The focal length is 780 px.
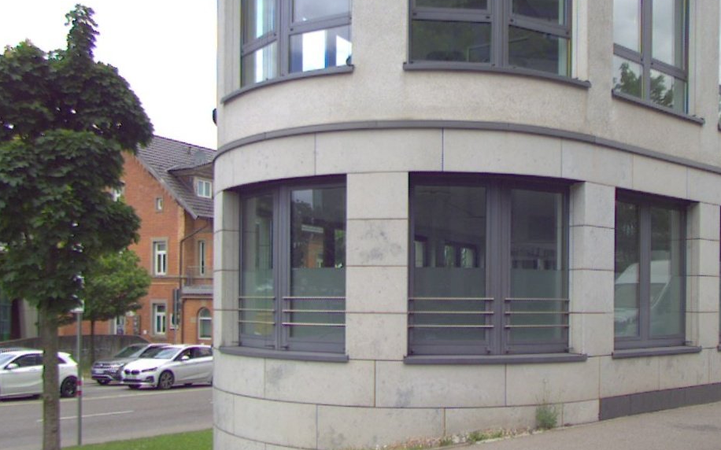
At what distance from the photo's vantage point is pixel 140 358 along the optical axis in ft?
92.0

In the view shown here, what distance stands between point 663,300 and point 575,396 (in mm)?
2526

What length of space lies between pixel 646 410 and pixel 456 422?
283 cm

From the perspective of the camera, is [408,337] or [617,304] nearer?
[408,337]

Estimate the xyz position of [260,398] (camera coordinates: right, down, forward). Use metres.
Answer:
(-1.18, 1.99, 9.23)

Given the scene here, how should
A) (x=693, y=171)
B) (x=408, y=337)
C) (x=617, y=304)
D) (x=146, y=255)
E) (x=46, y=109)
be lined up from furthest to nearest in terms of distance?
(x=146, y=255), (x=46, y=109), (x=693, y=171), (x=617, y=304), (x=408, y=337)

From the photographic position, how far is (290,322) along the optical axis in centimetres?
928

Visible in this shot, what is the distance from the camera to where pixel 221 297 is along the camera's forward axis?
10185 mm

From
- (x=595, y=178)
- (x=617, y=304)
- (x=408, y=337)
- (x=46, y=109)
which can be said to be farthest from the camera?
(x=46, y=109)

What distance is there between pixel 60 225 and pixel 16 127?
5.49 feet

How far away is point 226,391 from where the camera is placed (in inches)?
390

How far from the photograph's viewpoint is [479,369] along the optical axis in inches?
332

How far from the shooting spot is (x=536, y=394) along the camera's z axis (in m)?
8.60

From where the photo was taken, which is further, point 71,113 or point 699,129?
point 71,113

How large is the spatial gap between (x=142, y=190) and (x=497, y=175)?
3828 cm

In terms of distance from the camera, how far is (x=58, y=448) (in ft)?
45.5

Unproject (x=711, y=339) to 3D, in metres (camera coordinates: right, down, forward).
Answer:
(4.99, 1.57, 10.82)

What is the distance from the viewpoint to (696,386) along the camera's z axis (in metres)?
10.5

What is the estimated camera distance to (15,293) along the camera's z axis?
12.5m

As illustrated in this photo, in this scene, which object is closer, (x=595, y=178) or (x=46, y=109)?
(x=595, y=178)

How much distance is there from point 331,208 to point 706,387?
5.89 meters

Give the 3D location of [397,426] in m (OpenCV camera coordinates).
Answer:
(0.42, 2.13, 8.42)

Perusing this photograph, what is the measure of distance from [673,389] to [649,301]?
116 centimetres
